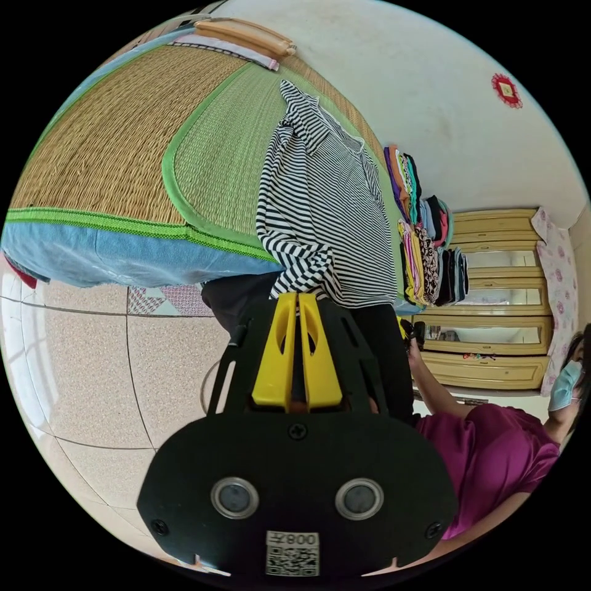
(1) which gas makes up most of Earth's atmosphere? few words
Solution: Nitrogen, about 78%
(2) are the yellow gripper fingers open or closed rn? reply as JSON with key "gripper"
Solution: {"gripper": "closed"}
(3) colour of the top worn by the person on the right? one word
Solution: Purple
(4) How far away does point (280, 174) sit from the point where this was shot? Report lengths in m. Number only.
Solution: 0.341
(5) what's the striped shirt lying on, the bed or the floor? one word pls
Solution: Bed
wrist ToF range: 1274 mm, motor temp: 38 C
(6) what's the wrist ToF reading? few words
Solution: 1274 mm
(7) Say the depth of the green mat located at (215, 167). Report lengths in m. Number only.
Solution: 0.239
